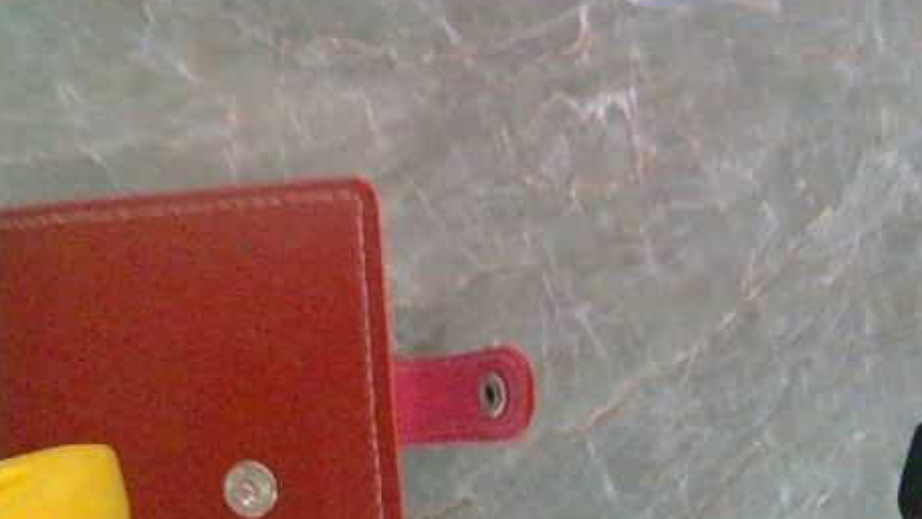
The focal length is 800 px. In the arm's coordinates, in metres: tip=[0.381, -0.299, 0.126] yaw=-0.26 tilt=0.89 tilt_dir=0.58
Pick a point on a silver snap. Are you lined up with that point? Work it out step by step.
Silver snap: at (251, 491)
Going straight down, the gripper lands at: (316, 417)
Gap right in the picture ≈ -0.008 m
Gap up in the picture ≈ -0.012 m
Picture right, in the arm's axes = (cos(yaw), sin(yaw)) = (cos(-0.26), sin(-0.26)) = (0.966, -0.257)
Picture up, in the arm's axes = (-sin(yaw), cos(yaw)) = (0.257, 0.966)
Move = gap right * picture right + gap up * picture up = -0.008 * (0.966, -0.257) + (-0.012) * (0.257, 0.966) = (-0.011, -0.010) m
New position = tip + move = (0.381, -0.299) + (-0.011, -0.010) = (0.370, -0.309) m
Distance to move = sqrt((-0.011)^2 + (-0.010)^2) = 0.015 m
Lined up (within 0.02 m)? 0.015 < 0.02, so yes
